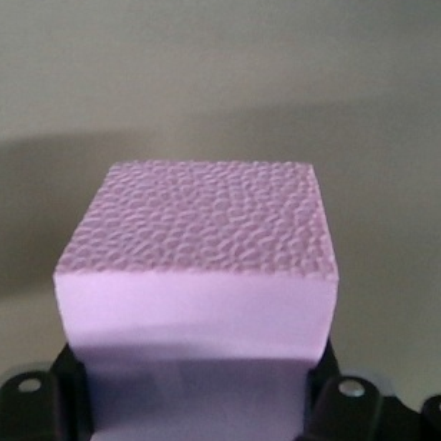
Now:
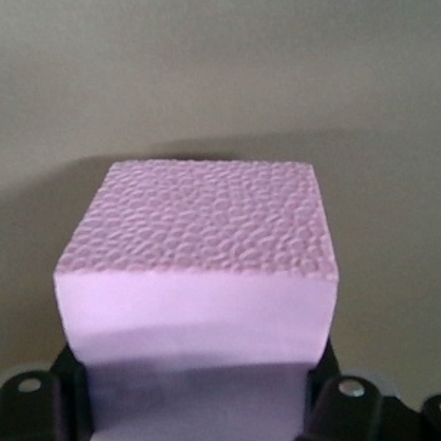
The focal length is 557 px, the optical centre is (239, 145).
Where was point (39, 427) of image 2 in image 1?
on the gripper
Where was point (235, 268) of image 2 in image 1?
moved
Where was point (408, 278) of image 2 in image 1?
[359, 265]
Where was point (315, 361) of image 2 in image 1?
on the gripper
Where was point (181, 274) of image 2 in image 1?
moved
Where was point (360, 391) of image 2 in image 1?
on the gripper
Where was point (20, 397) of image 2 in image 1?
on the gripper
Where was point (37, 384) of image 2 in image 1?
on the gripper
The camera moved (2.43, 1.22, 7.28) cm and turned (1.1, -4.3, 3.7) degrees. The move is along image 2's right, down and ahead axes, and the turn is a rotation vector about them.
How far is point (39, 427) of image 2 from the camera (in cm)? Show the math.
In image 1: it moves with the camera, so can't triangulate
Depth ≈ 9.6 cm
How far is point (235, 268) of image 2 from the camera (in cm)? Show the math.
In image 1: it moved, so can't triangulate
Depth ≈ 11.4 cm
